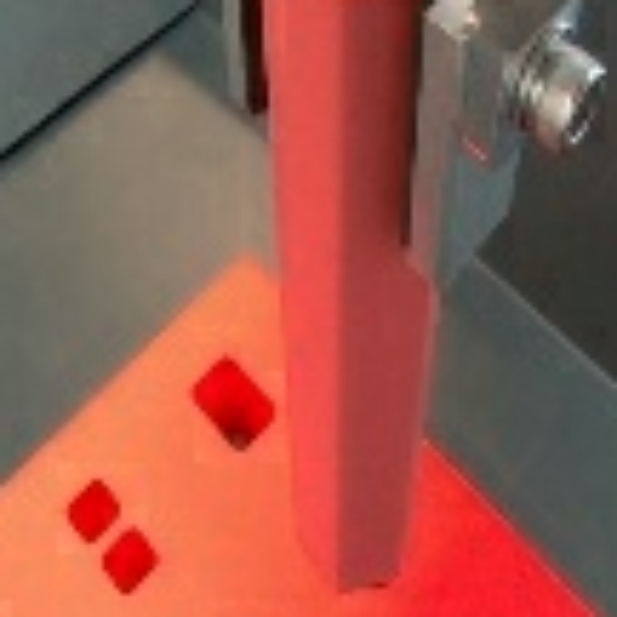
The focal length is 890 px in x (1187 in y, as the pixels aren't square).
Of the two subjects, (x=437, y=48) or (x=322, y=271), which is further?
(x=322, y=271)

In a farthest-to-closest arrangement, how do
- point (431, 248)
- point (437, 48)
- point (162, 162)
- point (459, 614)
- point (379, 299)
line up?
point (162, 162) > point (459, 614) > point (379, 299) > point (431, 248) > point (437, 48)

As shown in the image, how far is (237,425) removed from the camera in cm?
42.6

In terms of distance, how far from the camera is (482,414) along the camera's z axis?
0.45m

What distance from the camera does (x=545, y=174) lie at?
438mm

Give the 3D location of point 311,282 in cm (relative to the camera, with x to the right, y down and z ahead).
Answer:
(0.1, -0.3, 15.7)

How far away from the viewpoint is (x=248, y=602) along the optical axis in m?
0.35

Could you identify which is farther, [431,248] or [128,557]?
[128,557]

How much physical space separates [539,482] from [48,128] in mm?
331

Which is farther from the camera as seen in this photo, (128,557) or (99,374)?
(99,374)

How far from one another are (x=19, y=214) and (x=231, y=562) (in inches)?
9.36

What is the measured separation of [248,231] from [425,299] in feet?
1.17

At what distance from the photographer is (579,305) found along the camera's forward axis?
1.494 feet

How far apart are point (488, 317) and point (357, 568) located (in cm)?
27.3

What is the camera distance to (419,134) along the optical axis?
0.404 feet

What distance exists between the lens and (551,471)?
434mm

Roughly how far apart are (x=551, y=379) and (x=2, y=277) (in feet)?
0.98

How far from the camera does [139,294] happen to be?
487mm

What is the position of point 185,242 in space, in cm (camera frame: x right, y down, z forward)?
(-6.9, -2.8, 50.3)

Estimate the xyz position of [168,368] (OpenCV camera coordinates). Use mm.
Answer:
(-63, 21, 406)

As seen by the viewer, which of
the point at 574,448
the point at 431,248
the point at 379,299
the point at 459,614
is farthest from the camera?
the point at 574,448

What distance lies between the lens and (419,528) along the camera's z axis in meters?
0.37

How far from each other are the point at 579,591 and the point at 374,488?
0.24 meters
